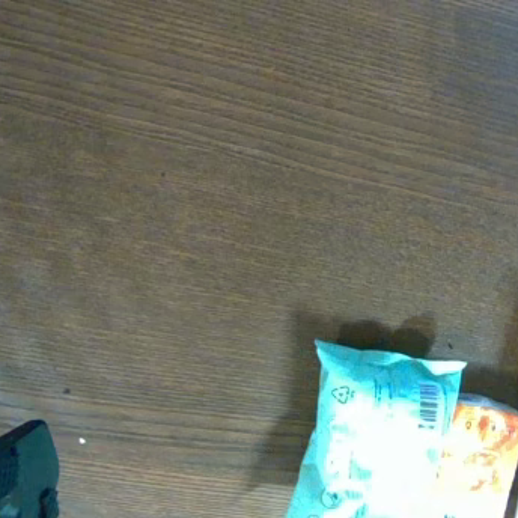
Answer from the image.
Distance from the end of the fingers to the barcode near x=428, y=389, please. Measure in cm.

Roughly 17.3 cm.

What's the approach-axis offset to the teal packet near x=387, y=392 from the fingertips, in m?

Roughly 0.124 m.

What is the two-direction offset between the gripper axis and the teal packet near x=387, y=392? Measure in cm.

Right: 4.4 cm; down: 9.1 cm.

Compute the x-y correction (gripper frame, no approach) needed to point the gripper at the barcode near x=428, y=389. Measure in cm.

Right: 6.6 cm; down: 9.3 cm.

